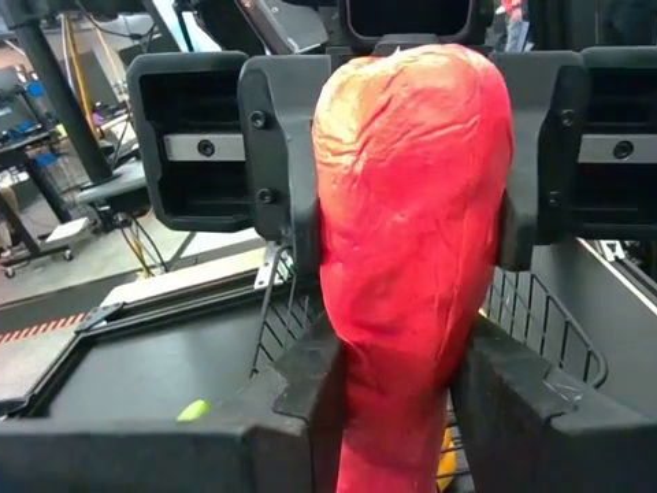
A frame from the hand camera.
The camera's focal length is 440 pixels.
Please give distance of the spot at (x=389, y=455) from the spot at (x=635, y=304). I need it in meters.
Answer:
It's about 0.434 meters.
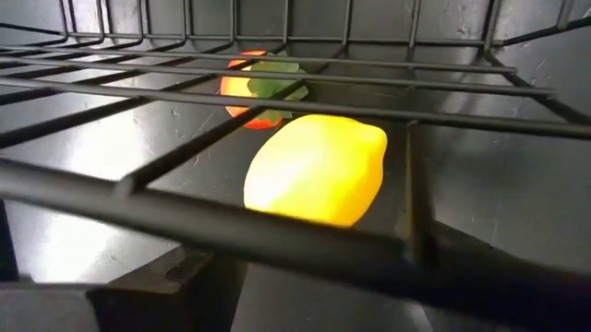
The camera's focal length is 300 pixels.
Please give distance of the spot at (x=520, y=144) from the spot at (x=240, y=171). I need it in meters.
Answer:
It's about 0.134 meters.
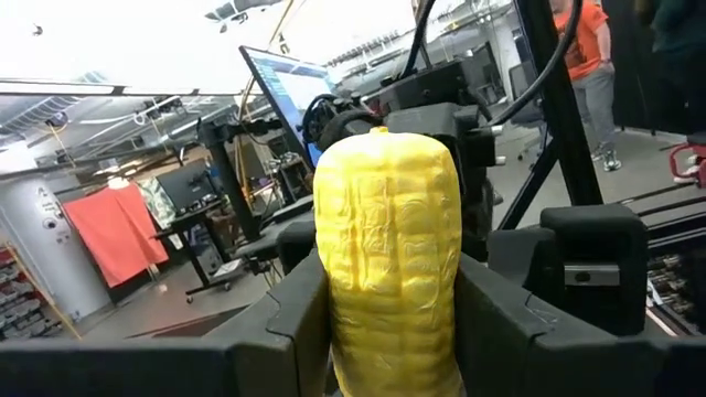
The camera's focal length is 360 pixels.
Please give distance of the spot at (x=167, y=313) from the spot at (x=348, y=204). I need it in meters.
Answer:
It's about 4.733 meters.
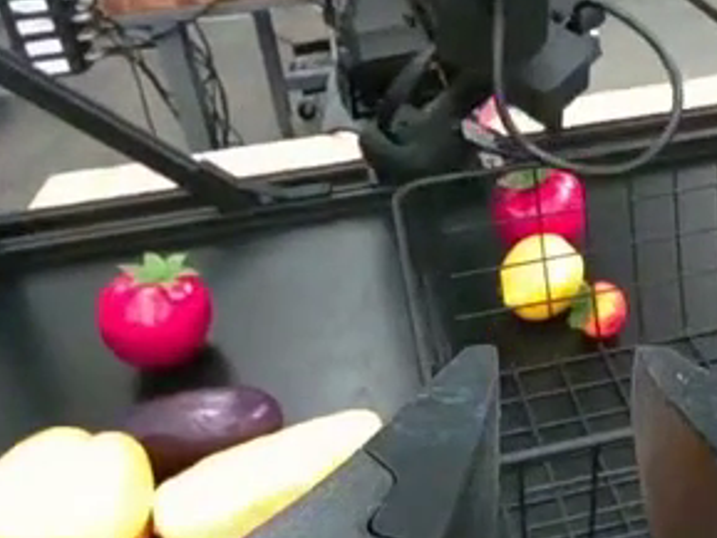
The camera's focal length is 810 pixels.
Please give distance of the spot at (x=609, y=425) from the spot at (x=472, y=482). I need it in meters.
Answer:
It's about 0.391 meters.
